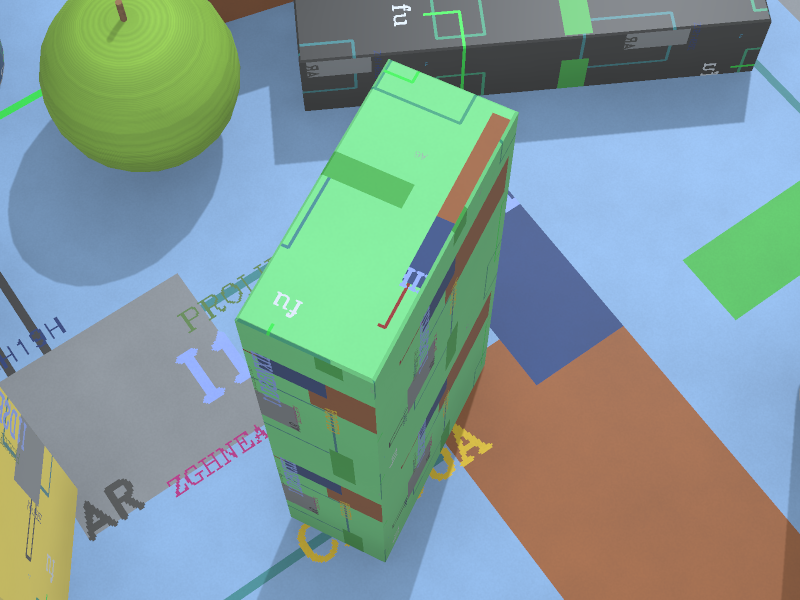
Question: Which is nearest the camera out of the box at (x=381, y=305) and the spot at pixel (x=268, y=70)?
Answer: The box at (x=381, y=305) is nearer the lens.

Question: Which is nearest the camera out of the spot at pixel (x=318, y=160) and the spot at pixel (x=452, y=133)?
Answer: The spot at pixel (x=452, y=133) is nearer the lens.

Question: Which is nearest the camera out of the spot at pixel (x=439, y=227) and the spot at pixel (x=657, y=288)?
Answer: The spot at pixel (x=439, y=227) is nearer the lens.

